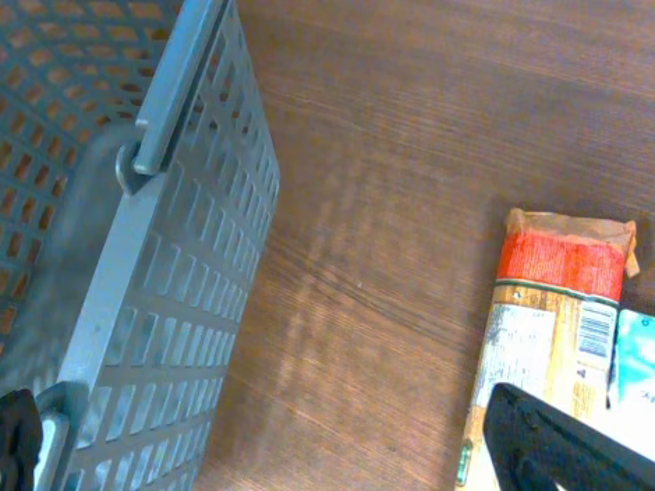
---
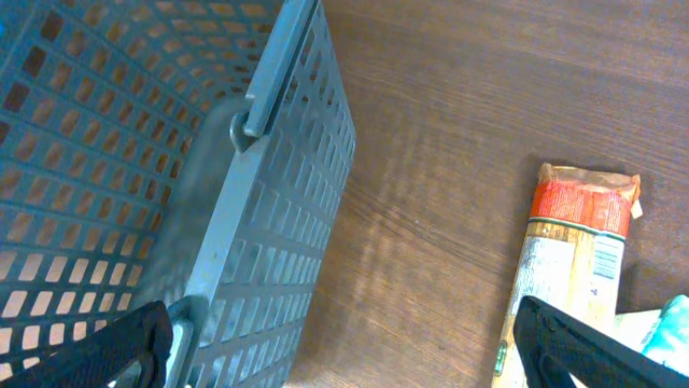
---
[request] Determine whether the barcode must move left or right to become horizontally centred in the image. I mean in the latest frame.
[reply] left
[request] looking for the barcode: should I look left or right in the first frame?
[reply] right
